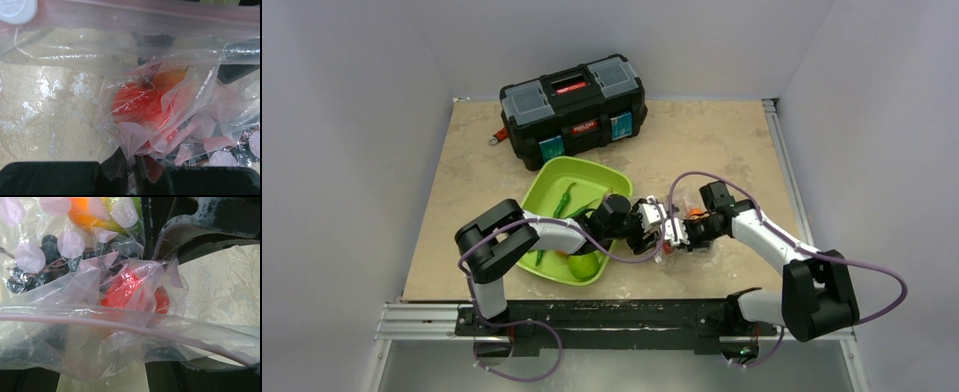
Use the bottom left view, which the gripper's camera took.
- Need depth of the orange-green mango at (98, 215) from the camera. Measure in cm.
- It's 16.0 centimetres away.
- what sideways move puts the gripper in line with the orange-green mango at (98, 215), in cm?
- Just about 0.4 centimetres to the left.
